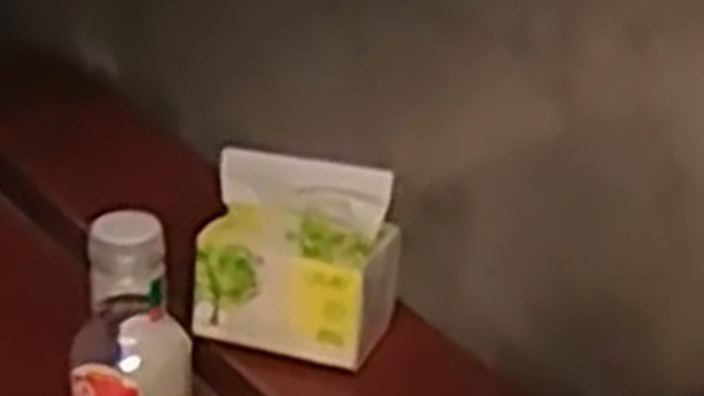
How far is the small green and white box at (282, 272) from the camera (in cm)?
106.3
